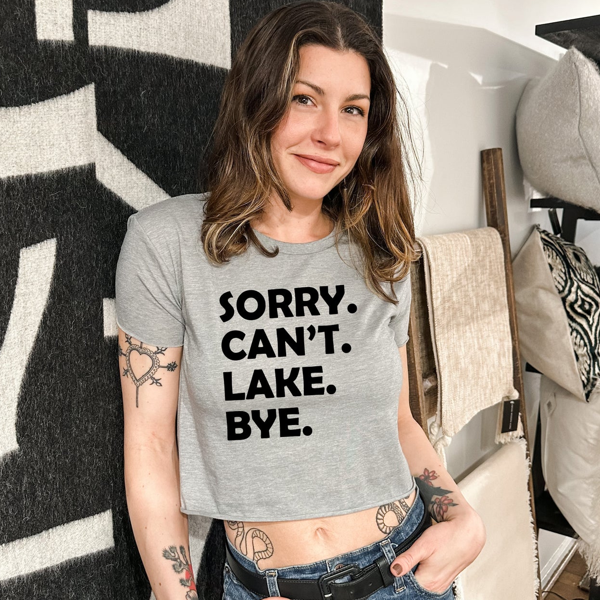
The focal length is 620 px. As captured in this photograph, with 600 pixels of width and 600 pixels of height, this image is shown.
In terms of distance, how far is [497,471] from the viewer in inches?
63.5

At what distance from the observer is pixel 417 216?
144 cm

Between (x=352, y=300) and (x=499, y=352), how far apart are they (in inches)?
31.6

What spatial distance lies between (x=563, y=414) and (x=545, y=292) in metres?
0.39

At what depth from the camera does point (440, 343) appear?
54.8 inches

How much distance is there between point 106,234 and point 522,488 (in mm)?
1388

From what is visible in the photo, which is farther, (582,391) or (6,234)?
(582,391)

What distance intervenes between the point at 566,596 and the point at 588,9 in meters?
2.12

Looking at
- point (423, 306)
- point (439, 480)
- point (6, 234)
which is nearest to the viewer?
point (6, 234)

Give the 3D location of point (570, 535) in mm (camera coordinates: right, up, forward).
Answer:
(813, -706, 1893)

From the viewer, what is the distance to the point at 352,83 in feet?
2.86

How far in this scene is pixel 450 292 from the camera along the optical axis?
1421mm

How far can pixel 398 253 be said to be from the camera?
98cm

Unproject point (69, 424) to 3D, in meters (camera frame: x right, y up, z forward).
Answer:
(-0.30, -0.16, 0.81)

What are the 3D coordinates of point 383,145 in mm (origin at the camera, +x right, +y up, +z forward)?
(134, 249, 1000)

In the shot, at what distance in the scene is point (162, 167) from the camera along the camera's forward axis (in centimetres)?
90

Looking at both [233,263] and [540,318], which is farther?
[540,318]

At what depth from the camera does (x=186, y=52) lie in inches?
35.5

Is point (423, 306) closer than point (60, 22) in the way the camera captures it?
No

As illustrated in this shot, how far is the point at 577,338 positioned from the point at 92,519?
1.35m

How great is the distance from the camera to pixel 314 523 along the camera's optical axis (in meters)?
0.87

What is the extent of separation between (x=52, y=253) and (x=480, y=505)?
3.93ft

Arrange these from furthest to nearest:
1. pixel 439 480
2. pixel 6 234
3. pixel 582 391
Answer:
pixel 582 391 > pixel 439 480 > pixel 6 234
